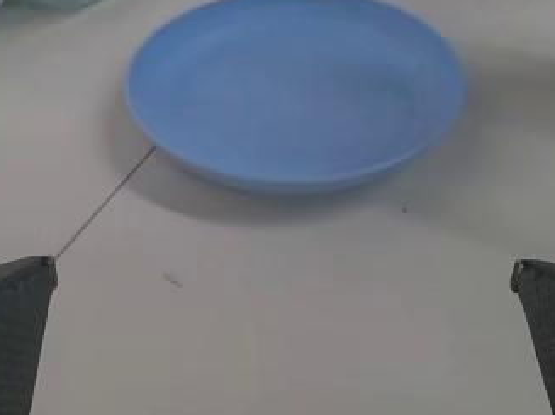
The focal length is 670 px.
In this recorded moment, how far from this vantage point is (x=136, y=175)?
0.359 meters

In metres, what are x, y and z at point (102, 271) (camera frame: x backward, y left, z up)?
(-0.311, 0.083, -0.031)

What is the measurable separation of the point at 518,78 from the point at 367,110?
0.100 meters

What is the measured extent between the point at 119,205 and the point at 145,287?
0.058 metres

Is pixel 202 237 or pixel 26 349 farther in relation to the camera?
pixel 202 237

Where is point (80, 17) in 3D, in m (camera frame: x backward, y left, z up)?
(-0.484, 0.144, 0.139)

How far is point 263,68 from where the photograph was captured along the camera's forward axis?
41.9 cm

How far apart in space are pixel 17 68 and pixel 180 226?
0.194 metres

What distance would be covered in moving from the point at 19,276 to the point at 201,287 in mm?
219

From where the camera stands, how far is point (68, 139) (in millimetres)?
383

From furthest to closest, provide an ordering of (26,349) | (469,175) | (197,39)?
(197,39)
(469,175)
(26,349)

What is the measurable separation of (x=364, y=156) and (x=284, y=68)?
3.72 inches

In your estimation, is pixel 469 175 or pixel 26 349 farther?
pixel 469 175

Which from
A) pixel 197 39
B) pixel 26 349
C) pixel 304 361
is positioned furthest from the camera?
pixel 197 39

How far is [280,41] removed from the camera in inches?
17.27

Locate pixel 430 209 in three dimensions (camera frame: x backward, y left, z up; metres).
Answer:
(-0.336, -0.074, -0.001)

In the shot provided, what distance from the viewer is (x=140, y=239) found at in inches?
12.85

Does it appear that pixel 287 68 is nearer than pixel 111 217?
No

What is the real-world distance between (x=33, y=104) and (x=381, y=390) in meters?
0.276

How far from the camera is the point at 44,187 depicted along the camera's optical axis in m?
0.354

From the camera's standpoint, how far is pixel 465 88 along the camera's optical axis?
0.369m

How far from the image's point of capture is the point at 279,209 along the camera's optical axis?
33.9cm

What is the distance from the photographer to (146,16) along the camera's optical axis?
48.4cm
